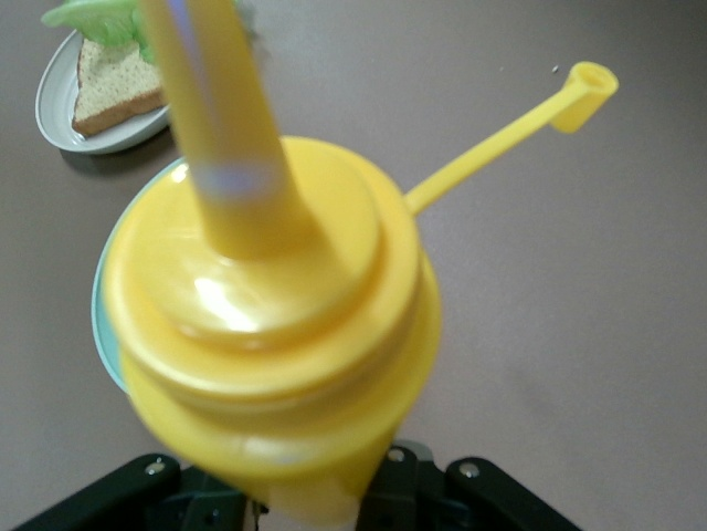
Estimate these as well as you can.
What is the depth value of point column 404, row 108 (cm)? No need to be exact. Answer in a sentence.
The distance from the camera to point column 404, row 108 is 32 cm.
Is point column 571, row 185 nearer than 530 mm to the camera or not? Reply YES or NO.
YES
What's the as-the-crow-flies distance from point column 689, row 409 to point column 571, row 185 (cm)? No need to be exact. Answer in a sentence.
Going straight from point column 689, row 409 to point column 571, row 185 covers 14 cm.
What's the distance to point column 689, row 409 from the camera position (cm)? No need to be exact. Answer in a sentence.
The camera is separated from point column 689, row 409 by 21 cm.
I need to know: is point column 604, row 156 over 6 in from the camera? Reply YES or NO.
YES
